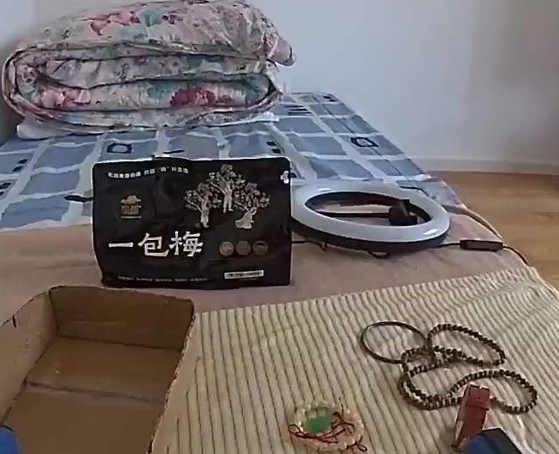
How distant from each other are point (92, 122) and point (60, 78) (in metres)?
0.15

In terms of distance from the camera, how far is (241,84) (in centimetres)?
136.1

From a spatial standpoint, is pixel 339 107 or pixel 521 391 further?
pixel 339 107

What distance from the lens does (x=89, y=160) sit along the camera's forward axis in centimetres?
110.0

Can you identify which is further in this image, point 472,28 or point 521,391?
point 472,28

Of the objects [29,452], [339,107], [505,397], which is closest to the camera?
[29,452]

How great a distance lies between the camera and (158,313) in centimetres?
50.0

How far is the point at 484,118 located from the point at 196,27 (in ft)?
4.26

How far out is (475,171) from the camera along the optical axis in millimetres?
2128

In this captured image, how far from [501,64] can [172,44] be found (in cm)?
136.0

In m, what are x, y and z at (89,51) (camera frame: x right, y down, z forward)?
(-0.459, -0.444, 1.211)

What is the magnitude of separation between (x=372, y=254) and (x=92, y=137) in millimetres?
850

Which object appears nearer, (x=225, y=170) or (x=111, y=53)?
(x=225, y=170)

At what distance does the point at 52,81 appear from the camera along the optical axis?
1.23 metres

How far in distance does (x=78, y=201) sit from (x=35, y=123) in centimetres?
51.7

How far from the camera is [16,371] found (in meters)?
0.44

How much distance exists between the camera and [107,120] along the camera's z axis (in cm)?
129.9

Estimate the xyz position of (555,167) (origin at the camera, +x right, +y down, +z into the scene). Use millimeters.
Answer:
(1251, -293, 2174)

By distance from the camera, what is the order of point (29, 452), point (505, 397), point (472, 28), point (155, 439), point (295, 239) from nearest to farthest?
point (155, 439) → point (29, 452) → point (505, 397) → point (295, 239) → point (472, 28)

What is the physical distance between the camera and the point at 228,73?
1.32 meters

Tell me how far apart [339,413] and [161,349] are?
18.8cm

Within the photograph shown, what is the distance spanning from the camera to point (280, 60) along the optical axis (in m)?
1.36

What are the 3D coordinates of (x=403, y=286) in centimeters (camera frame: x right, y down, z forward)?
(15.3, 7.2, 64.5)
